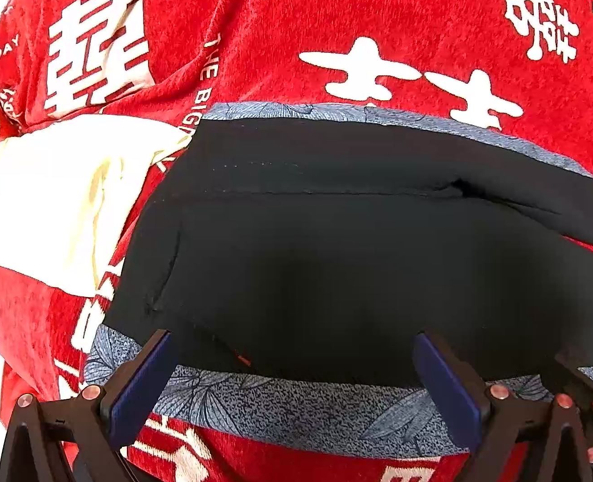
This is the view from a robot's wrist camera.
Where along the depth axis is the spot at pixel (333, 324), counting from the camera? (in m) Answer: The depth is 0.158 metres.
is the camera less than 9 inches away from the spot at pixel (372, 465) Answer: Yes.
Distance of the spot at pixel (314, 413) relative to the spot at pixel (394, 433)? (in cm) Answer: Best guess: 5.1 centimetres.
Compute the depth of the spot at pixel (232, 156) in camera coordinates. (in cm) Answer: The spot at pixel (232, 156) sits about 26.0 centimetres away.
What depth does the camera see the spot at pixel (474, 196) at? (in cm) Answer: I'd estimate 19.5 centimetres.
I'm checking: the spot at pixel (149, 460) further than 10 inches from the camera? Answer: No.
